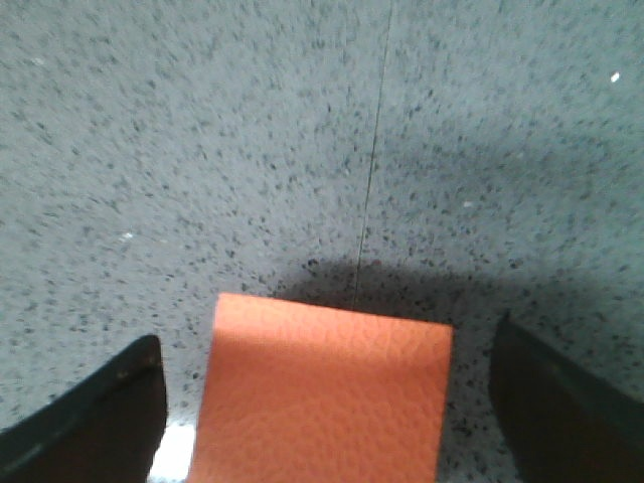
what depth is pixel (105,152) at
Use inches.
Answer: Roughly 8.3 inches.
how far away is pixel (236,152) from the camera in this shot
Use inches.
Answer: Roughly 8.1 inches.
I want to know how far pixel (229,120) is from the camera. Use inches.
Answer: Roughly 8.2 inches.
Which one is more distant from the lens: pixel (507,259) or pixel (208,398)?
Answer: Pixel (507,259).
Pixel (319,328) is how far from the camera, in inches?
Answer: Roughly 5.0 inches.
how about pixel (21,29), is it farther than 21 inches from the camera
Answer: No.
